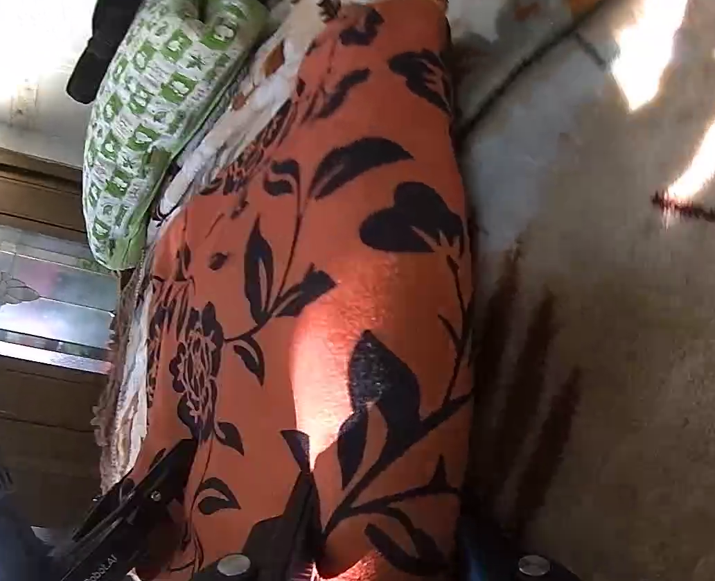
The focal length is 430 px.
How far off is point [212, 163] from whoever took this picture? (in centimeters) I'd say 47.2 centimeters.
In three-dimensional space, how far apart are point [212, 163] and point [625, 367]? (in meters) Approximately 0.482 meters.
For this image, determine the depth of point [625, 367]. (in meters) About 0.085 meters from the camera.
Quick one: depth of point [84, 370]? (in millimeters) It's about 942 millimeters away.
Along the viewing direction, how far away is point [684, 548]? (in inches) 2.3 inches.
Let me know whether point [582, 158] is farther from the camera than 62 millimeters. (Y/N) Y
